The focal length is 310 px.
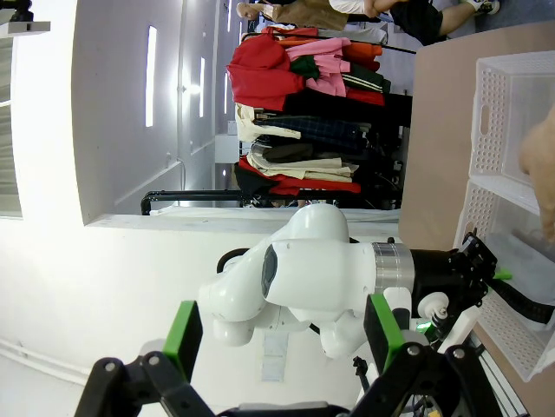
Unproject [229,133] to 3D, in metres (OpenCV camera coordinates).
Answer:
(-0.985, -1.606, 6.062)

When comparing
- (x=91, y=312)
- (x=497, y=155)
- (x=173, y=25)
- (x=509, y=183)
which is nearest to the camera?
(x=509, y=183)

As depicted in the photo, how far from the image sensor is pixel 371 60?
5.414ft

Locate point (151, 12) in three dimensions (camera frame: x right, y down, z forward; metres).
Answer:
(-1.288, -2.032, 2.532)

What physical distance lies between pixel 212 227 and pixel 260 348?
0.963 meters

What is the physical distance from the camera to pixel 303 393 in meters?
2.340

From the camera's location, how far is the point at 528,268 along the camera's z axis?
39.3 centimetres

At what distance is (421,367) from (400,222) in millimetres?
930

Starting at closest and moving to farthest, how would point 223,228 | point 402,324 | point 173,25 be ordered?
1. point 402,324
2. point 223,228
3. point 173,25

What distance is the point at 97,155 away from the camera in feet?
6.722

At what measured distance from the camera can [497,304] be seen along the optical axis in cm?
45.2

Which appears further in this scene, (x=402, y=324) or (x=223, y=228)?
(x=223, y=228)

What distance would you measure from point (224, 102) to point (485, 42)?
18.643 feet

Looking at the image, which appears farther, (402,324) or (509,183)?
(509,183)

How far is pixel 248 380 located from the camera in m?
2.297

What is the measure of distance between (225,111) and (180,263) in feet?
14.811

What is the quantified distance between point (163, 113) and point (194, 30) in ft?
5.456

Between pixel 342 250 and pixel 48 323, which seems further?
pixel 48 323

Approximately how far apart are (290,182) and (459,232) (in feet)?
5.086

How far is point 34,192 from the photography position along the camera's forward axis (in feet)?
5.968

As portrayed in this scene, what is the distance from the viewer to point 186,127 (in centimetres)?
413.1

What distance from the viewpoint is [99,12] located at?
1.695m

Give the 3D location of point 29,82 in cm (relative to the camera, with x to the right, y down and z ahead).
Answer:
(-172.7, -91.0, 154.5)
